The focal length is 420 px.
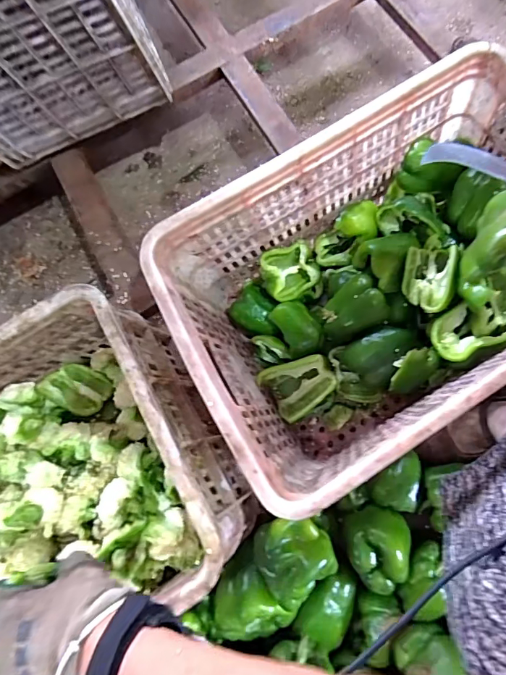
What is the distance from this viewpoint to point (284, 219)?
592mm

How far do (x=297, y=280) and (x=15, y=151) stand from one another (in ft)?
1.595

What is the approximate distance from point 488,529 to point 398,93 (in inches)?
18.57

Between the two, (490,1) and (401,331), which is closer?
(401,331)

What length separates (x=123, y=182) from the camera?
2.769 feet

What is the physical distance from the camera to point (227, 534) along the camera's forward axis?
1.677 feet

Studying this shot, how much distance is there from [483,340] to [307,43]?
704mm

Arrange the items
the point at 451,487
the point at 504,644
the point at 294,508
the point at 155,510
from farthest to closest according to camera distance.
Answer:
the point at 155,510
the point at 451,487
the point at 294,508
the point at 504,644

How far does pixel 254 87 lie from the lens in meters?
0.677

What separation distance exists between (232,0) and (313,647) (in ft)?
3.817

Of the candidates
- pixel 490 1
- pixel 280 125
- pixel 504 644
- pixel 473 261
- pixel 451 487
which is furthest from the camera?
pixel 490 1

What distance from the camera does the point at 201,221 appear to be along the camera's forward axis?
503mm

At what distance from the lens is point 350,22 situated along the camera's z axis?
76.5 centimetres

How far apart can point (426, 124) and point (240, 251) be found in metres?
0.338

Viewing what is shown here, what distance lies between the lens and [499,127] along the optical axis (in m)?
0.510

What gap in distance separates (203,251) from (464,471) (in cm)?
43.9

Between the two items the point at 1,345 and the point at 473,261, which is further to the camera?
the point at 1,345

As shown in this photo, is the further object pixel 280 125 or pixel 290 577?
pixel 280 125

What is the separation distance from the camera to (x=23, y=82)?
606 millimetres

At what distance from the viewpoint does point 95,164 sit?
847 mm

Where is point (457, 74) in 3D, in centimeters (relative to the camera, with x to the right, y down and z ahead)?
(26.9, -34.8, 46.5)

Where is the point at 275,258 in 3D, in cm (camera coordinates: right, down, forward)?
(4.4, -13.5, 66.3)

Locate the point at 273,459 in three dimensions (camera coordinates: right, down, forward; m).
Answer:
(0.032, 0.131, 0.496)
